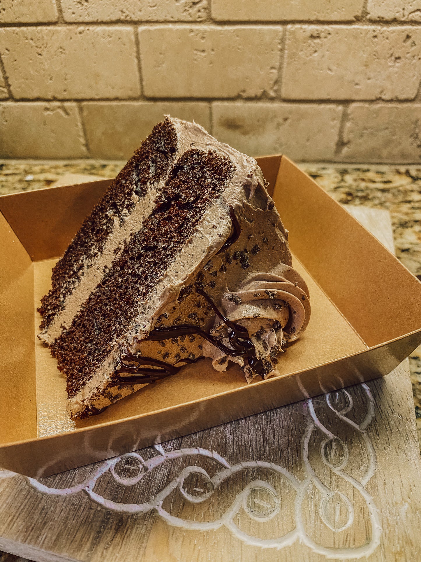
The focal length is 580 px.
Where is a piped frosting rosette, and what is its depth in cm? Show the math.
Pixel: (262, 317)
Endpoints: (223, 370), (297, 272)
Size in pixels = sqrt((297 - 223)^2 + (370 - 272)^2) = 123 px
True size ≈ 4.8 cm
Depth = focal length * true size / size in pixels = 580 * 4.8 / 123 = 22.6 cm
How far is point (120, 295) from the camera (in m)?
0.230
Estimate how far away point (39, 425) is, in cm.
22.3
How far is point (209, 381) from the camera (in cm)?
23.5
